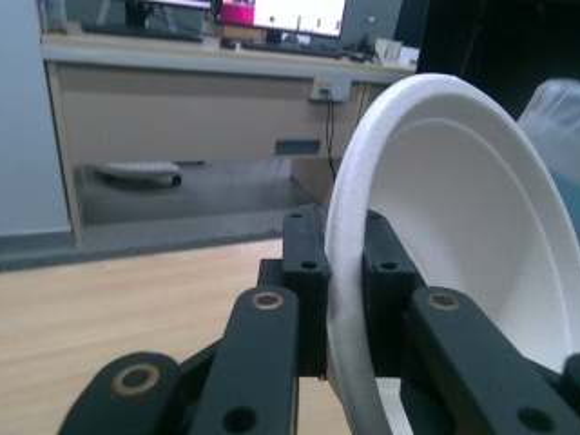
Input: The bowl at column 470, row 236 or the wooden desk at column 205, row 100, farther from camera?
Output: The wooden desk
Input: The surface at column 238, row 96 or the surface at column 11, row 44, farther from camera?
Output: The surface at column 238, row 96
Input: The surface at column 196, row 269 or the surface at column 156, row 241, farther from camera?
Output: The surface at column 156, row 241
